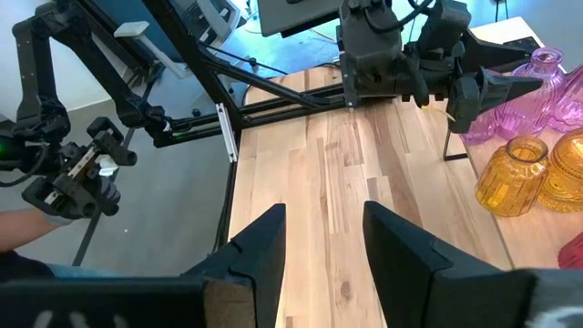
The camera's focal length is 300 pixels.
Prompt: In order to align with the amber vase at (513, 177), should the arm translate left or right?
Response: Hmm, right.

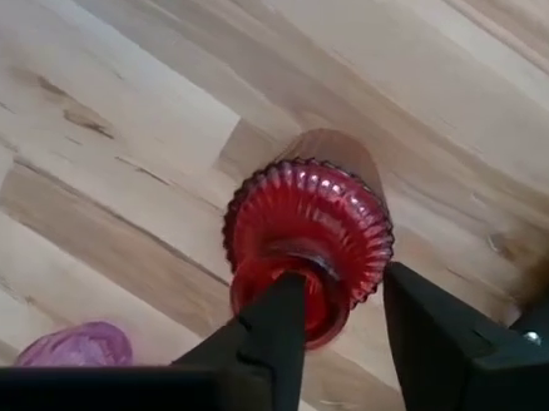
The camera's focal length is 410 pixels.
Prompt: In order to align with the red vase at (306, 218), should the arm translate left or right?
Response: Hmm, left.

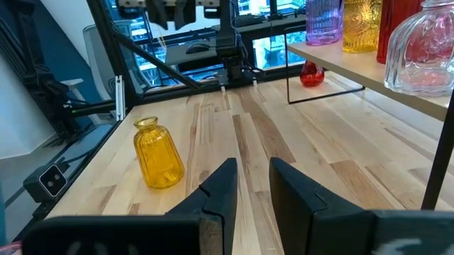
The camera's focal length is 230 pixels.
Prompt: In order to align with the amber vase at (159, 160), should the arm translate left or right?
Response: Hmm, left.

